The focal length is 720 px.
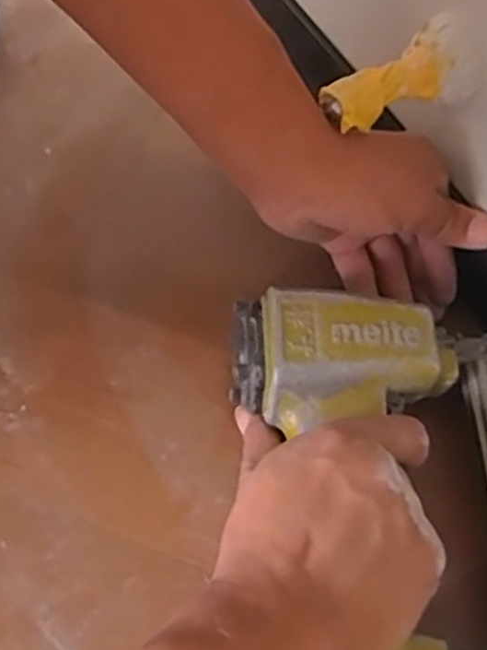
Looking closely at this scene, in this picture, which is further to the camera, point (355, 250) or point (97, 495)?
point (355, 250)

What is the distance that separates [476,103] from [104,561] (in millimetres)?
318

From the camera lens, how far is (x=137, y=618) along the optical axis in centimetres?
36.4

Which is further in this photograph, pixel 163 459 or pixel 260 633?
pixel 163 459

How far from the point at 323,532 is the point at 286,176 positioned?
17.1 cm

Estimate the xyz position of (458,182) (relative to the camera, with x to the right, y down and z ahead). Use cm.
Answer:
(12.6, -8.4, 42.8)

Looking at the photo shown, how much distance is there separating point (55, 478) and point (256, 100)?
0.23m

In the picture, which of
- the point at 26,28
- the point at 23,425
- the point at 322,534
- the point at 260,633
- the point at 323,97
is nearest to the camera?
the point at 260,633

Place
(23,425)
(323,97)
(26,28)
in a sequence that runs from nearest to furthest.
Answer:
(323,97), (23,425), (26,28)

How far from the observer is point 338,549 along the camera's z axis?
300 millimetres

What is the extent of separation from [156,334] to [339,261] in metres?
0.12

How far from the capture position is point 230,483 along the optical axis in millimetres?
398

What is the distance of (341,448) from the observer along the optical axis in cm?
32.4

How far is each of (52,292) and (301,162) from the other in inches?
7.23

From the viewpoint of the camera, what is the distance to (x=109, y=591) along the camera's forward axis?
368mm

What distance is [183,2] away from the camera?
1.058 ft

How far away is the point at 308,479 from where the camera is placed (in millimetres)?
320

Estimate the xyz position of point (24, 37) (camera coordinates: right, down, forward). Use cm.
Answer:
(-17.1, -22.4, 54.9)

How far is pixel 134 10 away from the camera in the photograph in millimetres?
327

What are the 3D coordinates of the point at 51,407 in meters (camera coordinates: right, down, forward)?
(-0.111, 0.047, 0.415)

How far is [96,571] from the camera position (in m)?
0.37

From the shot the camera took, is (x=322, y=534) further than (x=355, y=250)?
No

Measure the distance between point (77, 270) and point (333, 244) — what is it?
162 millimetres
